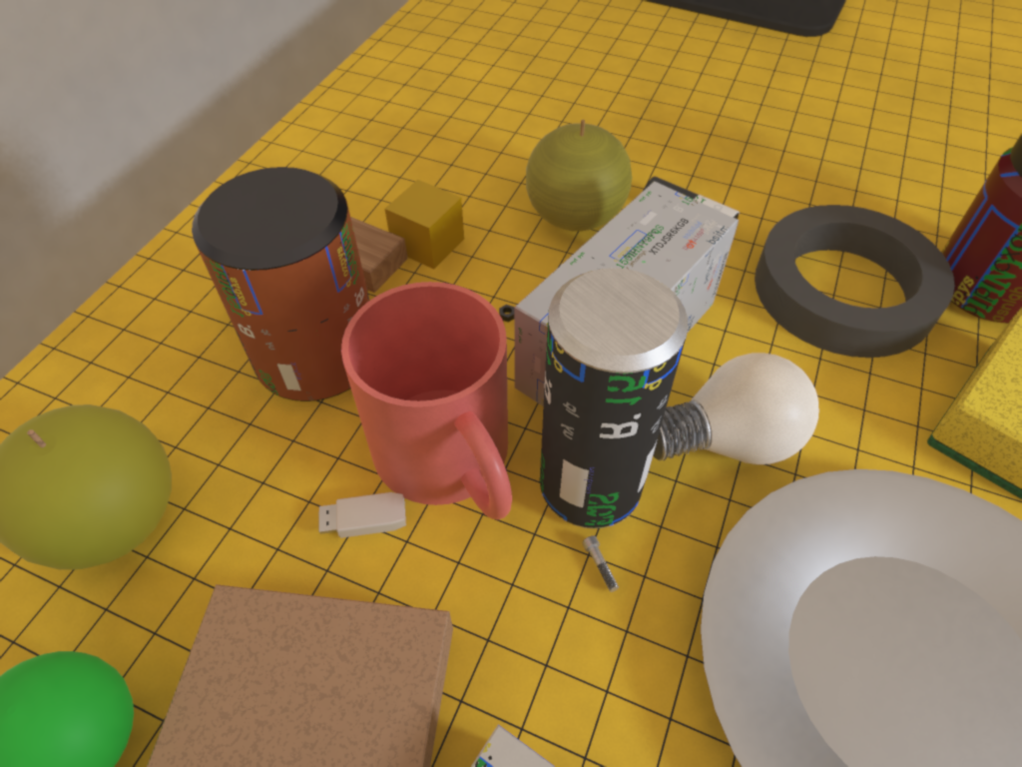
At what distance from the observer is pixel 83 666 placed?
0.281 metres

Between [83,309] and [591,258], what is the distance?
323 millimetres

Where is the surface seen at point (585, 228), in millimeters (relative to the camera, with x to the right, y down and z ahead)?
(49, -103, 479)

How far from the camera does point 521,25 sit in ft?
2.220

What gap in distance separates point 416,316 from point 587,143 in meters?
0.177

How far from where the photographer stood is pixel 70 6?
20.77 inches

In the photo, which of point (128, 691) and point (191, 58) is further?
point (191, 58)

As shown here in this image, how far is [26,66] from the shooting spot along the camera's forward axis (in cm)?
51.1

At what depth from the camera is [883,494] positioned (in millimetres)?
359

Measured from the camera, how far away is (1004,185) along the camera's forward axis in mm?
397

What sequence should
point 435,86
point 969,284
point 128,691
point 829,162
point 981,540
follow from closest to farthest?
1. point 128,691
2. point 981,540
3. point 969,284
4. point 829,162
5. point 435,86

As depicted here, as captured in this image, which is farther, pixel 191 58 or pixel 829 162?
pixel 191 58

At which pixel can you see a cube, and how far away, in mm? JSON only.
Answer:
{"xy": [426, 222], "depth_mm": 454}

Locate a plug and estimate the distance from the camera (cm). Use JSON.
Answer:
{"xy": [363, 514], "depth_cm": 36.0}

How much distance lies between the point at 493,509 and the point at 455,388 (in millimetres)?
107

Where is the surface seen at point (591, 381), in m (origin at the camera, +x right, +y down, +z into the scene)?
(0.030, -0.001, 0.268)

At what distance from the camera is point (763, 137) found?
56.7cm

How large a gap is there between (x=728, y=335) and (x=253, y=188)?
0.924 ft

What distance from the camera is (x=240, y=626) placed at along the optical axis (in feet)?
1.018
